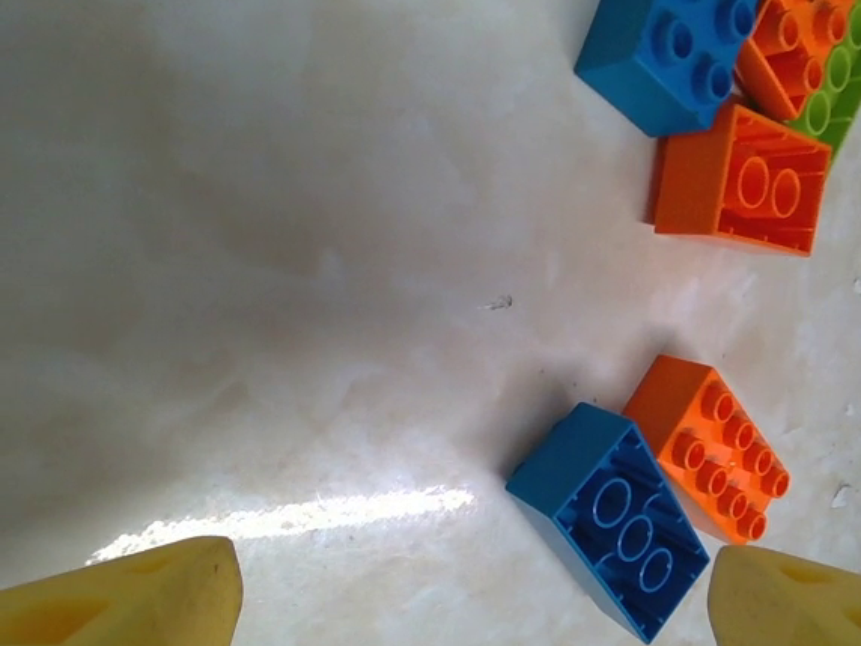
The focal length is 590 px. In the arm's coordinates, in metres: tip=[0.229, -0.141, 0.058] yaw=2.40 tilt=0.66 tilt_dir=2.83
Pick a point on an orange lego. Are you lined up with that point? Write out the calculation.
Orange lego: at (709, 447)
Going straight down, the gripper lands at: (357, 476)
Gap right in the picture: about 0.099 m
Gap up in the picture: about -0.008 m, after correcting for the viewing angle (in raw pixels, the point is above the landing spot)
Picture right, in the arm's axes = (cos(yaw), sin(yaw)) = (cos(2.40), sin(2.40)) = (-0.737, 0.675)
Picture up, in the arm's axes = (-sin(yaw), cos(yaw)) = (-0.675, -0.737)
Move = gap right * picture right + gap up * picture up = 0.099 * (-0.737, 0.675) + (-0.008) * (-0.675, -0.737) = (-0.068, 0.073) m
New position = tip + move = (0.229, -0.141) + (-0.068, 0.073) = (0.161, -0.068) m
Length of the move = sqrt((-0.068)^2 + 0.073^2) = 0.100 m
Lined up (within 0.02 m)? 0.100 >= 0.02, so no
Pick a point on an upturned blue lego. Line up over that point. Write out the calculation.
Upturned blue lego: at (617, 514)
Going straight down, the gripper lands at: (357, 476)
Gap right in the picture: about 0.060 m
Gap up in the picture: about -0.017 m
Picture right, in the arm's axes = (cos(yaw), sin(yaw)) = (cos(2.40), sin(2.40)) = (-0.737, 0.675)
Picture up, in the arm's axes = (-sin(yaw), cos(yaw)) = (-0.675, -0.737)
Move = gap right * picture right + gap up * picture up = 0.060 * (-0.737, 0.675) + (-0.017) * (-0.675, -0.737) = (-0.033, 0.053) m
New position = tip + move = (0.229, -0.141) + (-0.033, 0.053) = (0.196, -0.088) m
Length of the move = sqrt((-0.033)^2 + 0.053^2) = 0.062 m
Lined up before the move (within 0.02 m)? 0.062 >= 0.02, so no
